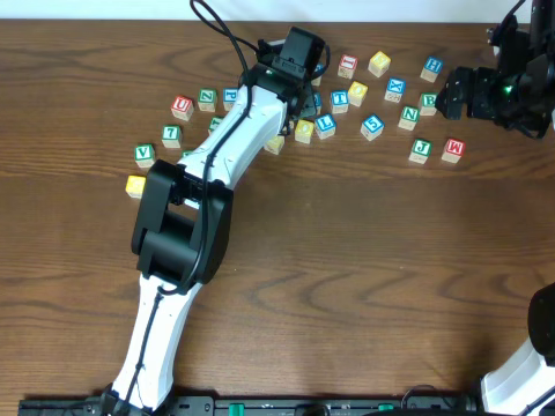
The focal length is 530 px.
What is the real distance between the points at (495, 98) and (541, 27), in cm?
10.3
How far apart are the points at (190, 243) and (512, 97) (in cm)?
42.0
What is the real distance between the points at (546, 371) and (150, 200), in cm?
44.1
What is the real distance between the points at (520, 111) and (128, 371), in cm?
57.5
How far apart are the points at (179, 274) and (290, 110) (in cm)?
27.4
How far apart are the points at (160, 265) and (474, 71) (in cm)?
46.2
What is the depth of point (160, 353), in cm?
62.9
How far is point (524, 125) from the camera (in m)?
0.694
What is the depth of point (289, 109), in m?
0.703
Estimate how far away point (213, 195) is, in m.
0.538
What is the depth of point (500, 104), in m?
0.664
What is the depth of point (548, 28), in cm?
58.5
